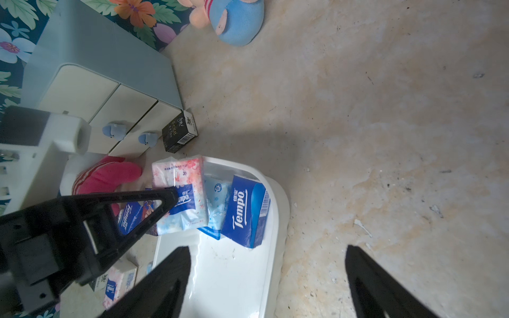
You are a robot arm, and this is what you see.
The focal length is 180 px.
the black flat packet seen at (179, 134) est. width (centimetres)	4.9
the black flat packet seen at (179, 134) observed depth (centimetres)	31.0
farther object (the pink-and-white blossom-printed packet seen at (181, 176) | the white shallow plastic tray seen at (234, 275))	white shallow plastic tray
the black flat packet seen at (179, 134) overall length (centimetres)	7.0
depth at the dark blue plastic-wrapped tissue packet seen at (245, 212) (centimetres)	20.3
